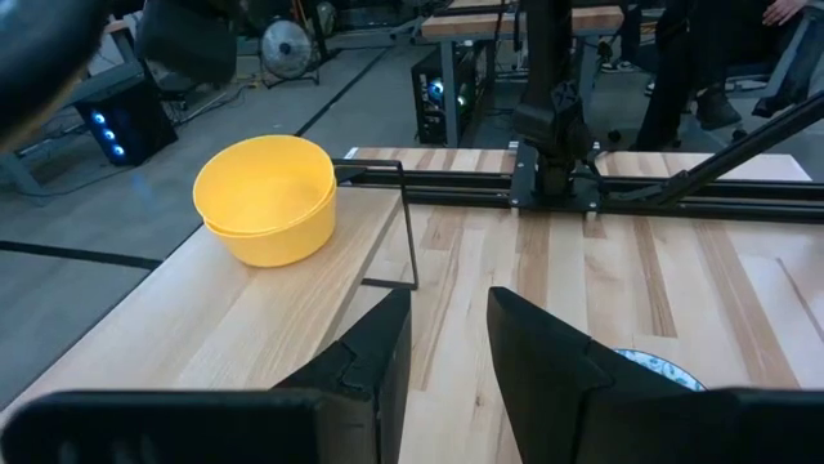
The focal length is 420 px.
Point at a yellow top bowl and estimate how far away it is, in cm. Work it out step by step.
Position in the image: (264, 182)
Edge pixels: (193, 195), (334, 173)
Span in the image = √((334 - 193)² + (195 - 173)²) = 143 px
Actual span ≈ 12.0 cm
Distance from the camera = focal length × actual span / span in the image = 420 × 12.0 / 143 = 35.2 cm
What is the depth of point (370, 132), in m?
2.991
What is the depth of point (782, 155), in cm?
65.3
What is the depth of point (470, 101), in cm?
266.4
